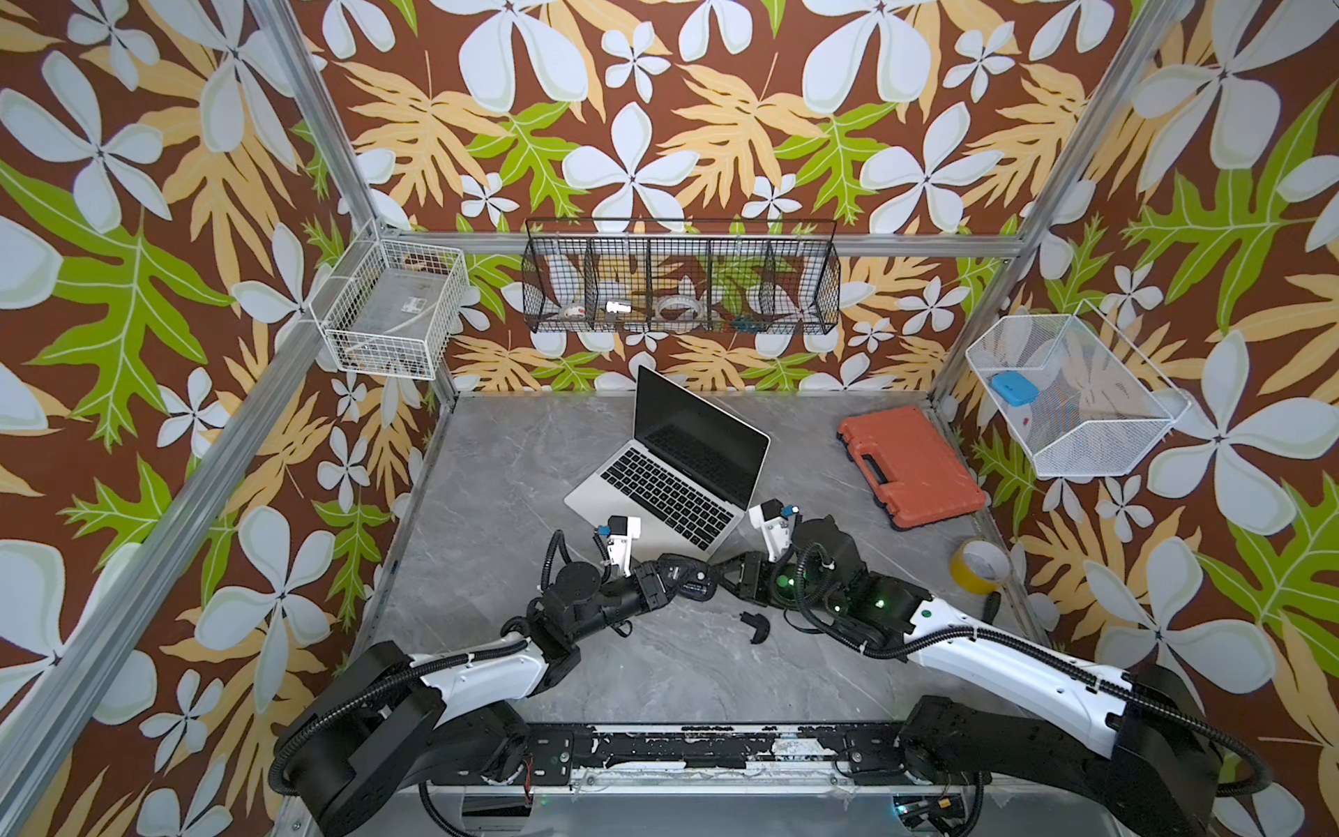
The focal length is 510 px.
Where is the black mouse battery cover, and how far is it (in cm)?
(759, 622), 88.2 cm
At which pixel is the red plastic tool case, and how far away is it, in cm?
(911, 476), 101.5 cm
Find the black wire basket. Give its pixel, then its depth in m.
(607, 275), 0.986 m
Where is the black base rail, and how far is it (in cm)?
(625, 755), 76.4 cm
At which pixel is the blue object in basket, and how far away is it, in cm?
(1016, 388), 87.0 cm
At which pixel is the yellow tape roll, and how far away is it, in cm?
(978, 566), 94.8 cm
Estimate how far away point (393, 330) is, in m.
0.821
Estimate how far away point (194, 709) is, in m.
0.585
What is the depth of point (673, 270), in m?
0.972
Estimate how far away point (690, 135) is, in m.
0.813
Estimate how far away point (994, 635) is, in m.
0.506
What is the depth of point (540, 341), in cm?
115.6
